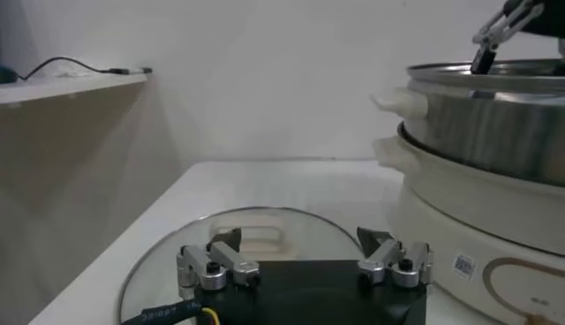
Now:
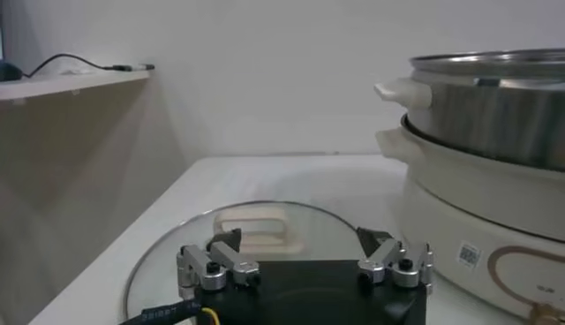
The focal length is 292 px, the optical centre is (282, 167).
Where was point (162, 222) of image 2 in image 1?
[158, 228]
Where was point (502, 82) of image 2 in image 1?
[498, 95]
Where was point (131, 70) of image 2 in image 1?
[129, 73]
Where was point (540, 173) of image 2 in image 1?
[535, 186]
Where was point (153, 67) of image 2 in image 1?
[150, 71]
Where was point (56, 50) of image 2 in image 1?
[53, 53]
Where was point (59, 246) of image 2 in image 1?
[53, 250]
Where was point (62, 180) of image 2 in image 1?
[57, 183]
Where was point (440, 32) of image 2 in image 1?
[437, 40]
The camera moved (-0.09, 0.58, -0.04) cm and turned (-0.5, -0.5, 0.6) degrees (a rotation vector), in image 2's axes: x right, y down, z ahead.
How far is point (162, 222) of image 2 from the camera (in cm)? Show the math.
Same point in image 1: (158, 228)
Lens distortion: small
Without the rotation = (158, 228) rotated by (0.5, 0.5, -0.6) degrees = (162, 226)
Disparity in y = 226 − 222 = 4 px, too small to triangulate
Estimated depth ≈ 45.2 cm
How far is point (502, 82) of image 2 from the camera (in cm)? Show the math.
Same point in image 1: (498, 95)
Lens distortion: small
Without the rotation = (498, 95) rotated by (0.5, 0.5, -0.6) degrees = (502, 90)
Disparity in y = 90 − 82 = 8 px, too small to triangulate
Estimated depth ≈ 21.7 cm
